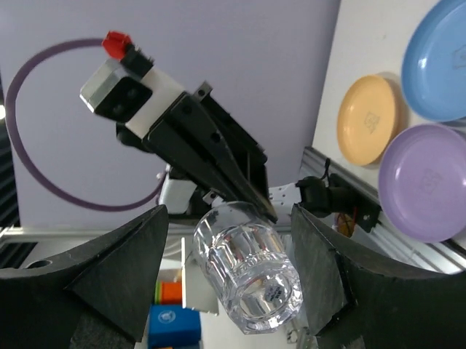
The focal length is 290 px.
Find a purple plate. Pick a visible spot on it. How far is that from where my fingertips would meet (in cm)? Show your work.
Where the fingertips would meet: pixel (228, 208), depth ≈ 14.9 cm
Purple plate: pixel (423, 166), depth ≈ 49.7 cm
Forward = object depth − fingertip depth = 49.7 − 14.9 = 34.8 cm
Right of the fingertips ≈ 33.0 cm
Down from the fingertips ≈ -3.0 cm
Straight-line distance = √(forward² + right² + down²) = √(34.8² + 33.0² + (-3.0)²) = 48.1 cm
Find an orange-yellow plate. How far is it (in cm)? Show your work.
Position in the image: (368, 114)
Edge pixels: (368, 75), (368, 163)
Apparent span = 163 − 75 = 88 px
True span ≈ 19.4 cm
Depth = focal length × true span / apparent span = 290 × 19.4 / 88 = 63.9 cm
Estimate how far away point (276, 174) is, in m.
0.974
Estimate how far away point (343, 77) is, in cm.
75.4
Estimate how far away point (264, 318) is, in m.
0.171
